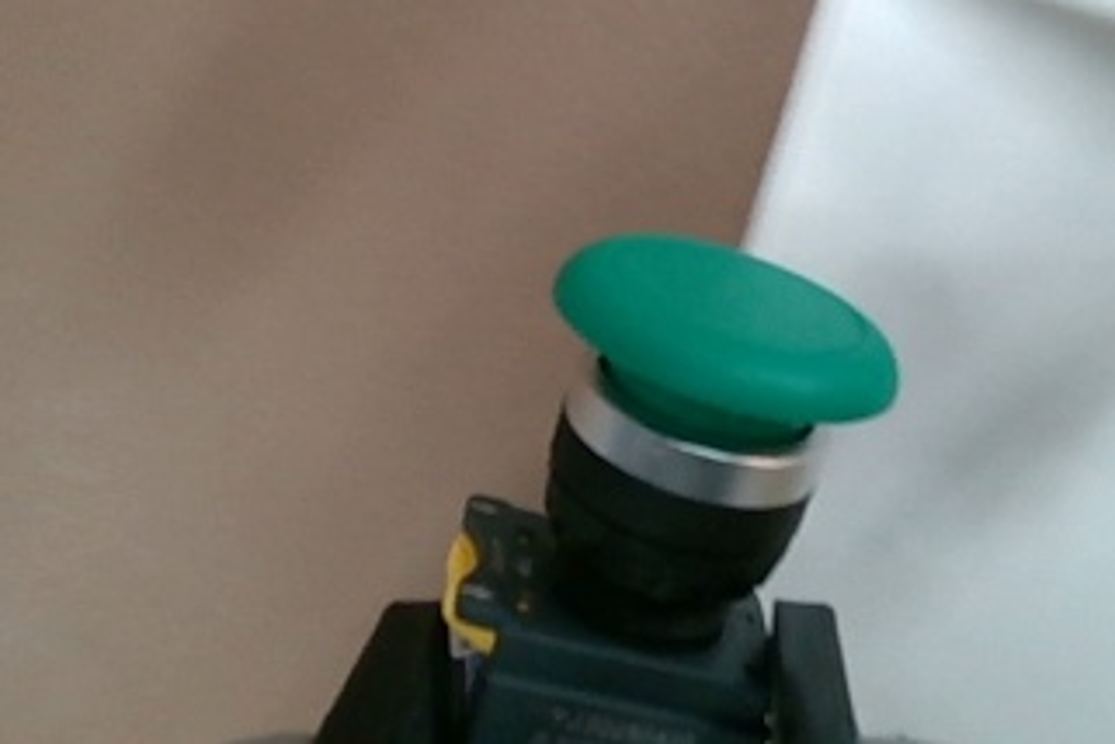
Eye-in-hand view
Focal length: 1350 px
From the look of it, the green-capped button is 141 mm from the camera.
The actual length of the green-capped button is close to 37 mm.
